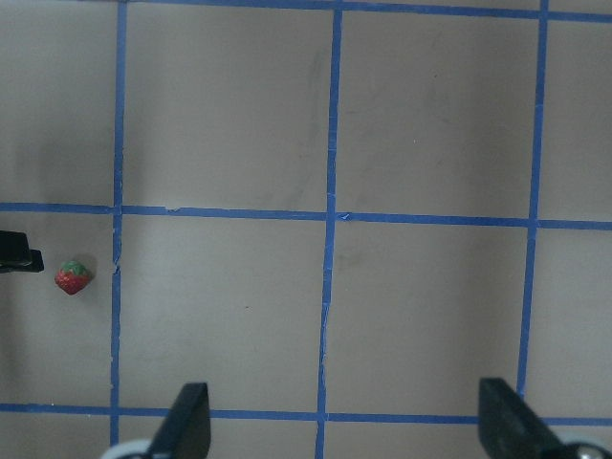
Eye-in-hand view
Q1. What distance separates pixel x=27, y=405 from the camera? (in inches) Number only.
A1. 20.3

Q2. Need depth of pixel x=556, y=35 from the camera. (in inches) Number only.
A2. 19.8

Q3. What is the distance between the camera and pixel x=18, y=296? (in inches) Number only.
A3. 20.0

